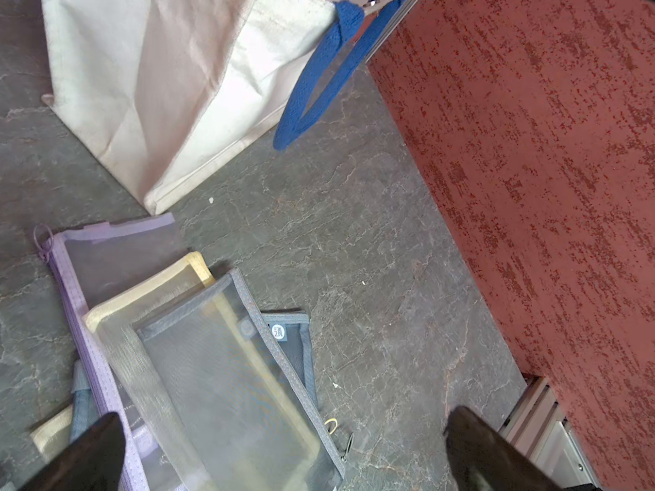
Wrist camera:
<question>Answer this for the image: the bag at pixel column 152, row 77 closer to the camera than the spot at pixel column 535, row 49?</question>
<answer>yes</answer>
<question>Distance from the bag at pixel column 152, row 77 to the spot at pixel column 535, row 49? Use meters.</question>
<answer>0.597m</answer>
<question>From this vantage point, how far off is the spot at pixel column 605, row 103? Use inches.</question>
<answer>20.9in</answer>
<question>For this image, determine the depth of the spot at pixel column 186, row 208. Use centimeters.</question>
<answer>34.5cm</answer>
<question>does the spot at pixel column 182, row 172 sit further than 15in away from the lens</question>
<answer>no</answer>
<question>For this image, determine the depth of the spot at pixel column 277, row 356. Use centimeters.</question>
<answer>33.4cm</answer>
